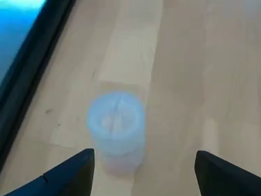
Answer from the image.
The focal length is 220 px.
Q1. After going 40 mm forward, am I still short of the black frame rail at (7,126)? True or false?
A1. True.

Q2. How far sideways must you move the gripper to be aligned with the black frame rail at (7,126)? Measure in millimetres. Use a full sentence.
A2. Measured left/right from the fingertips, the black frame rail at (7,126) sits 102 mm to the left.

